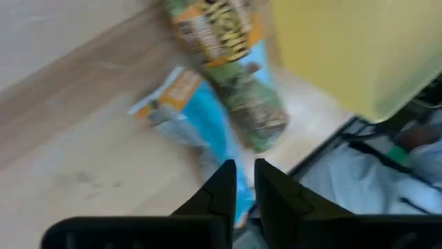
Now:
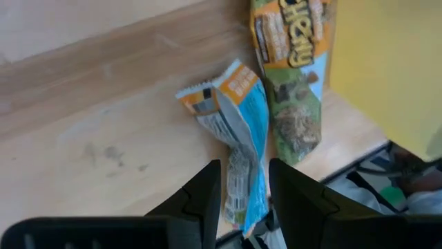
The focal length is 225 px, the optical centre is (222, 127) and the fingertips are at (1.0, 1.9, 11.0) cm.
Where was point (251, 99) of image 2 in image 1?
[197, 101]
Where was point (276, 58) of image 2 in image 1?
[211, 57]
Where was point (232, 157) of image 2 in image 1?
[202, 156]
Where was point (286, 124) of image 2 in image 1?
[245, 114]
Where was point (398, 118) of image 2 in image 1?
[346, 88]
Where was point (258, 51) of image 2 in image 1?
[194, 54]
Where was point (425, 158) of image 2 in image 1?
[377, 120]
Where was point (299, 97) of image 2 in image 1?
[246, 87]
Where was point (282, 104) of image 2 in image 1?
[233, 98]
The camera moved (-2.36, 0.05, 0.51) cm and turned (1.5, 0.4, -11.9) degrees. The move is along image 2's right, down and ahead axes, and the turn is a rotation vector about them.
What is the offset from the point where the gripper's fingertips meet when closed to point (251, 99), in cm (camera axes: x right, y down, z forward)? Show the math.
Same point in image 1: (197, 101)
Lens distortion: small
Corrected for the turn = (197, 101) rotated by (-1.5, -0.4, 11.9) degrees = (201, 102)
Parallax in x = 201 - 251 = -50 px
Pixels from centre = 201 - 222 = -21 px
Depth = (focal length × move right - pixels from centre × move ahead) / parallax = (225 × (-2.36) - (-21) × 0.51) / (-50) = (-531 - (-10.71)) / (-50) = -520.29 / (-50) = 10.4 cm
Right of the camera = (x - centre x) × depth / focal length = (251 - 222) × 10.4 / 225 = 1.3 cm
Down from the camera = (y - centre y) × depth / focal length = (99 - 127) × 10.4 / 225 = -1.3 cm
From the fingertips = (right, down, depth) - fingertips = (1.3, -1.3, 10.4) - (1.0, 1.9, 11.0) = (0.3, -3.2, -0.6) cm
Would closing now pinch that exact spot? no
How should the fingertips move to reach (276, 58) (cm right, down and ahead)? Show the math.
Same point in image 1: (211, 57)
Lens distortion: small
Corrected for the turn = (211, 57) rotated by (-1.5, -0.4, 11.9) degrees = (223, 62)
Parallax in x = 223 - 276 = -53 px
Pixels from centre = 223 - 222 = 1 px
Depth = (focal length × move right - pixels from centre × move ahead) / parallax = (225 × (-2.36) - 1 × 0.51) / (-53) = (-531 - 0.51) / (-53) = -531.51 / (-53) = 10.0 cm
Right of the camera = (x - centre x) × depth / focal length = (276 - 222) × 10.0 / 225 = 2.4 cm
Down from the camera = (y - centre y) × depth / focal length = (58 - 127) × 10.0 / 225 = -3.1 cm
From the fingertips = (right, down, depth) - fingertips = (2.4, -3.1, 10.0) - (1.0, 1.9, 11.0) = (1.4, -5.0, -1.0) cm
Would closing now pinch that exact spot? no
